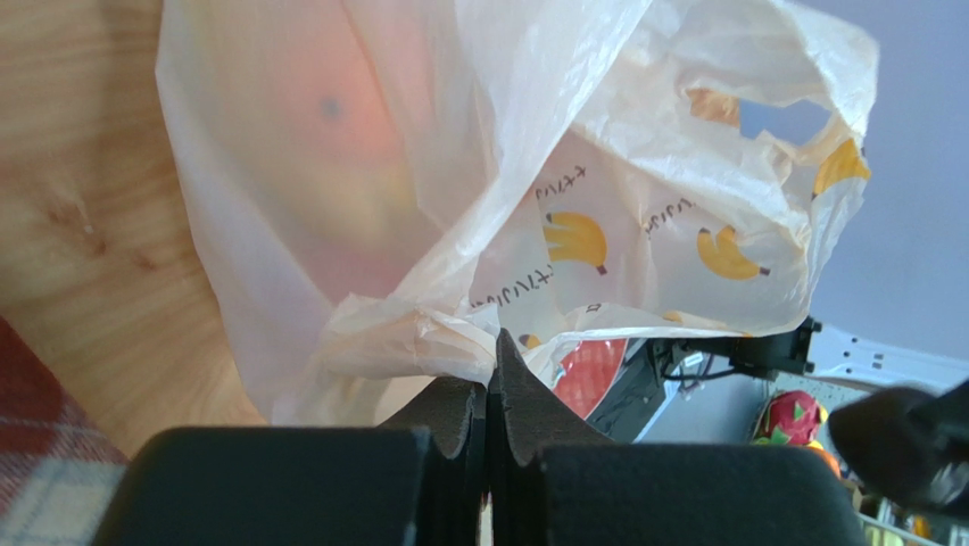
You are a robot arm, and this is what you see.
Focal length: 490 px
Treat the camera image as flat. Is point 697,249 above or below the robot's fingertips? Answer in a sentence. In the camera image, point 697,249 is above the robot's fingertips.
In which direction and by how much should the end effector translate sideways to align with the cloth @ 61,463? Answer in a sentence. The lateral offset of the cloth @ 61,463 from the gripper fingertips is 17.8 centimetres to the left.
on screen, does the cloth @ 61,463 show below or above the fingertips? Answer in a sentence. The cloth @ 61,463 appears below the fingertips in the camera image.
